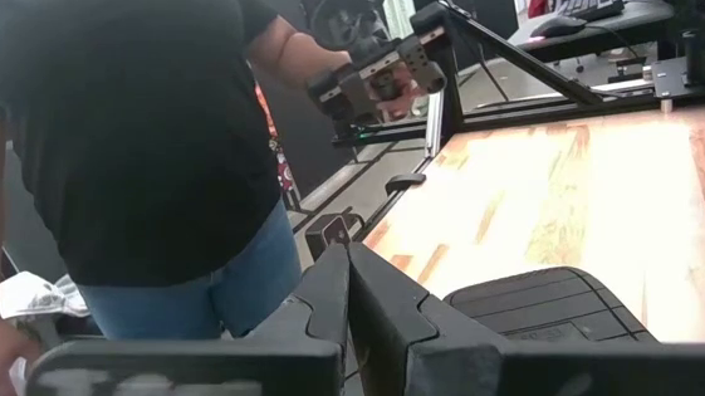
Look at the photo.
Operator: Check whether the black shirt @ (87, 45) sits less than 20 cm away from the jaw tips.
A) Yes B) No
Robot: B) No
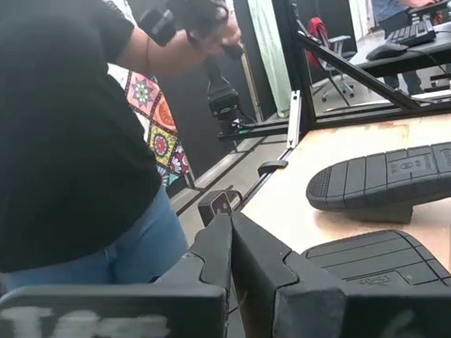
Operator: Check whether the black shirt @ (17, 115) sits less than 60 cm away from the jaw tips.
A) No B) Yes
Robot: B) Yes
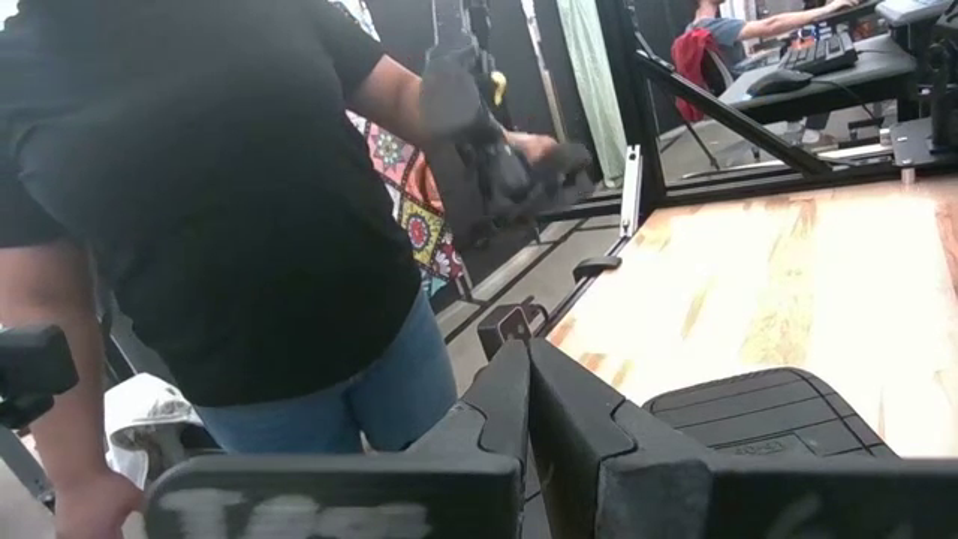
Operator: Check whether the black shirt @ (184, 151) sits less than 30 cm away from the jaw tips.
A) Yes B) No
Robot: B) No
